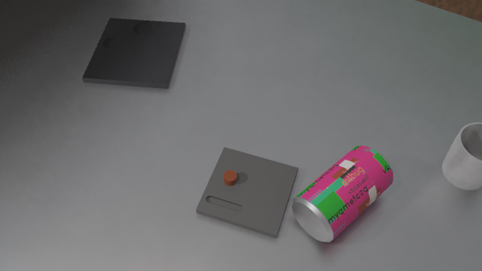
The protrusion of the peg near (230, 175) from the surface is 0.5in.
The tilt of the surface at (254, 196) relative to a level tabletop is 0°.
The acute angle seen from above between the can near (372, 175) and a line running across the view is 41°.
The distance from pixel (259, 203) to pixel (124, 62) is 13.4in.
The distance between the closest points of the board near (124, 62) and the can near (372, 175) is 11.2in.
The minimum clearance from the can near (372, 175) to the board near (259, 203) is 0.5in.
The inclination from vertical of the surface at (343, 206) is 53°.
